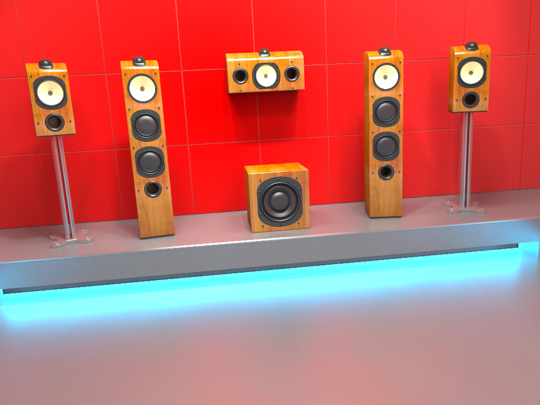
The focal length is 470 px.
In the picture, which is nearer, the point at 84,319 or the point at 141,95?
the point at 84,319

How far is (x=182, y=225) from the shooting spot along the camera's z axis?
3058 mm

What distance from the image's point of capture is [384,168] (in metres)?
3.14

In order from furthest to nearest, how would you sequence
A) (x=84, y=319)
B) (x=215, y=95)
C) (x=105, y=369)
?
1. (x=215, y=95)
2. (x=84, y=319)
3. (x=105, y=369)

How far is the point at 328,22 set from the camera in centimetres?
320

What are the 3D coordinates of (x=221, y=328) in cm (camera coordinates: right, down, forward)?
(-22, 58, 217)

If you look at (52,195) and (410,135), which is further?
(410,135)

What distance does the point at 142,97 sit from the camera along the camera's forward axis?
2.65m

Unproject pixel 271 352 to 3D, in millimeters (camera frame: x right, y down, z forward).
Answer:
(8, 621, 1942)

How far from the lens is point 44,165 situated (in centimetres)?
317

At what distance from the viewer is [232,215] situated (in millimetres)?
3275

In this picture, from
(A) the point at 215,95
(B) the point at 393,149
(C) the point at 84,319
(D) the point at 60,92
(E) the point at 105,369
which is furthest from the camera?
(A) the point at 215,95

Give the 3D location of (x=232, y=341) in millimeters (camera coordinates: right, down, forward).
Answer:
(-162, 608, 2040)

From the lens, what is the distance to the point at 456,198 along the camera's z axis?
135 inches

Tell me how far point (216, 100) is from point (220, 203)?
72 centimetres

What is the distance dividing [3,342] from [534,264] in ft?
9.35

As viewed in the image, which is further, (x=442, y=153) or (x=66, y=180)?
(x=442, y=153)

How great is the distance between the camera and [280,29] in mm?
3175

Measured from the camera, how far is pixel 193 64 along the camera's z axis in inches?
124

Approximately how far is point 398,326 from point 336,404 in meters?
0.64

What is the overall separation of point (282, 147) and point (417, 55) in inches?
45.6

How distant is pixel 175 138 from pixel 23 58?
1.08 m

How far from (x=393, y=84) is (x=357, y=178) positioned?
842mm
